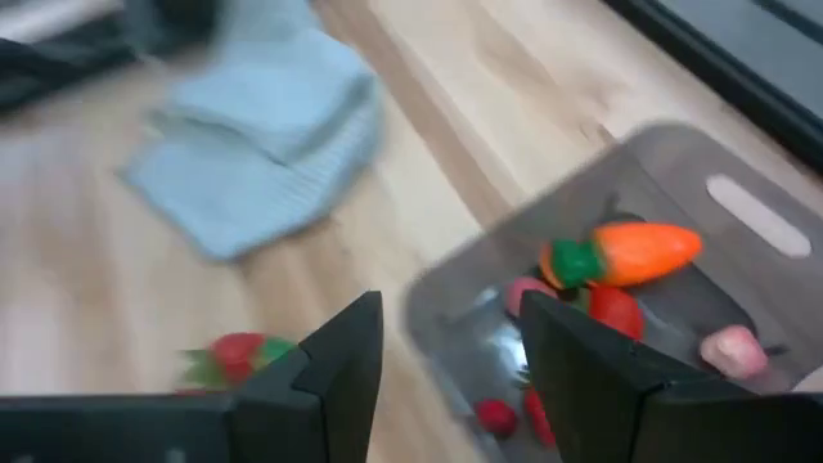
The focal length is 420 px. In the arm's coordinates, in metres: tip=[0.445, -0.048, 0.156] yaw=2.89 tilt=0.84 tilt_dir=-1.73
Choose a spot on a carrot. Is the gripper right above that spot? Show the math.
Carrot: pixel (629, 252)
Where the gripper would land: (457, 390)
Error right in the image ≈ 0.106 m
Error up in the image ≈ 0.072 m
Image right, in the arm's axes = (cos(yaw), sin(yaw)) = (cos(2.89), sin(2.89)) = (-0.969, 0.249)
Image up, in the arm's axes = (-sin(yaw), cos(yaw)) = (-0.249, -0.969)
Move = error right · image right + error up · image up = 0.106 · (-0.969, 0.249) + 0.072 · (-0.249, -0.969) = (-0.121, -0.043) m
New position = tip + move = (0.445, -0.048) + (-0.121, -0.043) = (0.324, -0.091) m
Distance to move = √((-0.121)² + (-0.043)²) = 0.128 m
Lined up (within 0.02 m)? 0.128 ≥ 0.02, so no
